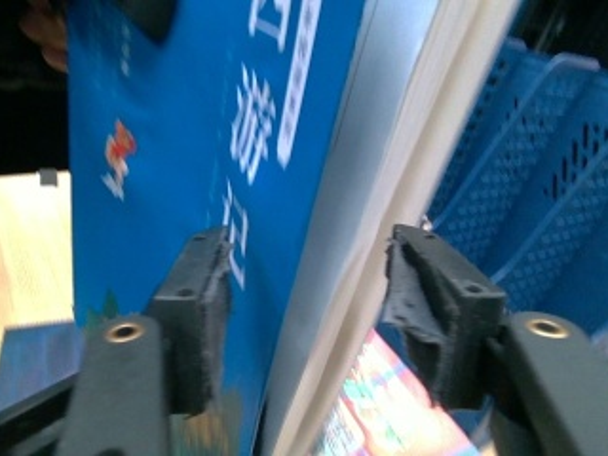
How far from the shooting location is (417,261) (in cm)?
9.0

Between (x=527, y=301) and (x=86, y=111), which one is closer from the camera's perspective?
(x=86, y=111)

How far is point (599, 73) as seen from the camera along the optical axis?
16.93 inches

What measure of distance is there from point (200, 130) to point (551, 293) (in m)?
0.470

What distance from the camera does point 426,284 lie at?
87 mm

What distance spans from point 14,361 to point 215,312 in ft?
0.690

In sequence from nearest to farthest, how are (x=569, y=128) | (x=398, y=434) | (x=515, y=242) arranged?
(x=398, y=434), (x=569, y=128), (x=515, y=242)

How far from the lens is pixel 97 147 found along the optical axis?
0.641ft

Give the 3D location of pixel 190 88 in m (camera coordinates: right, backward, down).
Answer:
(-0.039, -0.139, -0.048)

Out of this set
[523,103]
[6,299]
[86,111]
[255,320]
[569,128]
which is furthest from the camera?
[569,128]

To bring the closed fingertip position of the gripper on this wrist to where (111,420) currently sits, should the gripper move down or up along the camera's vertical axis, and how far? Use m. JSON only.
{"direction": "down", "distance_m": 0.018}

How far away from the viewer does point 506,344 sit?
0.232 ft

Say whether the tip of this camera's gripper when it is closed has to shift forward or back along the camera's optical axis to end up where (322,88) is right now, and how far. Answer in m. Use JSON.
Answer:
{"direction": "back", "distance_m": 0.019}

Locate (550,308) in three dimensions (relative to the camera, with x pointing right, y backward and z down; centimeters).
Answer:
(27.5, -48.1, 9.1)

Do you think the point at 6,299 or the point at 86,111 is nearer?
the point at 86,111

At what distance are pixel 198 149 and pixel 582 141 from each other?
0.446 m

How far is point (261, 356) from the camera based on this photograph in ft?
0.432

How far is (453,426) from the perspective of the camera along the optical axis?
24.6cm

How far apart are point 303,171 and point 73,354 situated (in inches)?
8.11

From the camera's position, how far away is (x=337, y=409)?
0.240 metres

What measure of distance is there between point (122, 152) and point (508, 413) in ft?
0.561

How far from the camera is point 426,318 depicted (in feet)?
0.278

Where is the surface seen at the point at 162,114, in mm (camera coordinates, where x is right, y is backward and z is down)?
(-54, -153, -43)

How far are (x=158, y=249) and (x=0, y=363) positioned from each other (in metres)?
0.133

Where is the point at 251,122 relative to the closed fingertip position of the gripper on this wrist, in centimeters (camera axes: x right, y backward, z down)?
(-1.6, -0.5, -3.7)

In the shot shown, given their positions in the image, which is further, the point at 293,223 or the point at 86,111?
the point at 86,111

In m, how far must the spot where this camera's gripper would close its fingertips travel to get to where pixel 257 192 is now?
0.022
